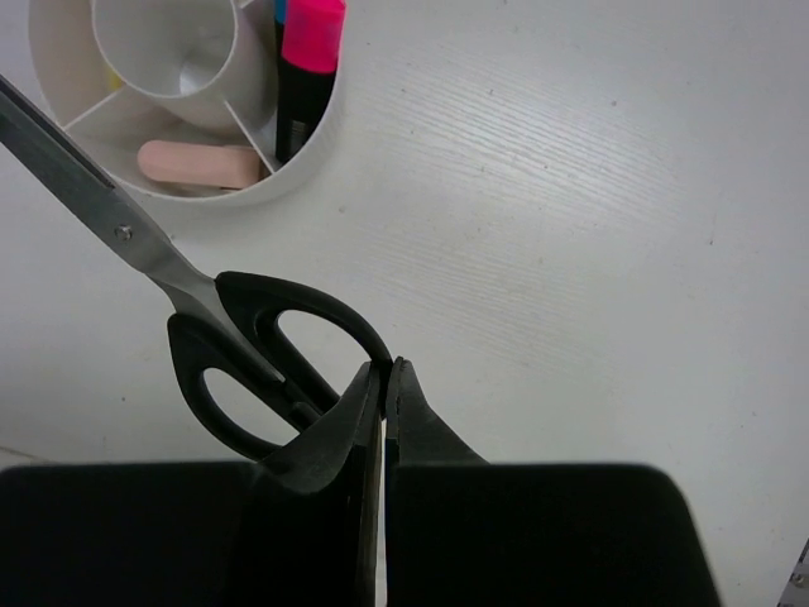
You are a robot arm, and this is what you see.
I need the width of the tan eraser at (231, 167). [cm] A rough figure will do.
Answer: 2cm
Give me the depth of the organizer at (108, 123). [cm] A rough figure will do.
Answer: 25cm
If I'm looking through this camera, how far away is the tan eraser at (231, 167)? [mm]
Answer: 276mm
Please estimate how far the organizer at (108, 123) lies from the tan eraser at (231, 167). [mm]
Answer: 62mm
